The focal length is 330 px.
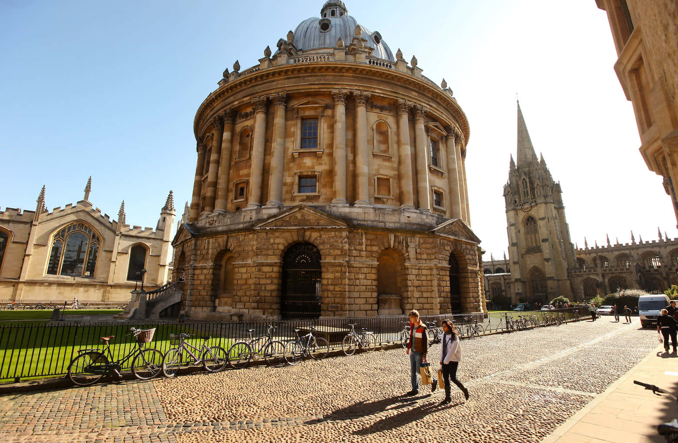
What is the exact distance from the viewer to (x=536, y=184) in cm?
7025

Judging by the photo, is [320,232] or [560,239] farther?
[560,239]

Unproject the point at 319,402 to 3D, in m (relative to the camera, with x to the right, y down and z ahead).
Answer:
(-0.40, 3.65, 6.69)

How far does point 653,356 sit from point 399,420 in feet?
38.4

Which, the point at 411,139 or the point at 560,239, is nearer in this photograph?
the point at 411,139

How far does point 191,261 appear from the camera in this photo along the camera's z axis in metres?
23.0

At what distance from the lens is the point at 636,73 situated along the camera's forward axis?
6.75 meters

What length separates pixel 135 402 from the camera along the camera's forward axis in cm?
661

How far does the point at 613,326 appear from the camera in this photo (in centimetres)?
2570

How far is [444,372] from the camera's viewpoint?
6.70 m

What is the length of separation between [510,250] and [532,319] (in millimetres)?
52227

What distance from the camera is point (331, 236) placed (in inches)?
763

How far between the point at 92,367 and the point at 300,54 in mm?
29489

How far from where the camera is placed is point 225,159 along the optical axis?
24.6m

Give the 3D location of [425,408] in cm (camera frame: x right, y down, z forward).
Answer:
(166, 358, 633)

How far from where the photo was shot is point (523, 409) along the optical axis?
20.4ft

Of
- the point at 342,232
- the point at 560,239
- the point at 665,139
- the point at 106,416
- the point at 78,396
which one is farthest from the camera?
the point at 560,239

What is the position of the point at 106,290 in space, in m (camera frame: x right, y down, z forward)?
(-30.33, 9.05, 43.19)

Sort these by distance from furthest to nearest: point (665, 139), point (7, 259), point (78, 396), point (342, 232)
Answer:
point (7, 259)
point (342, 232)
point (78, 396)
point (665, 139)

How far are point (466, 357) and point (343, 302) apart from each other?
8.06 meters

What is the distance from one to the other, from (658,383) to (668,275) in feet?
240

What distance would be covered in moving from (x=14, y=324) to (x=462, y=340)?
2318 cm

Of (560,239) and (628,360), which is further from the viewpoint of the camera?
(560,239)
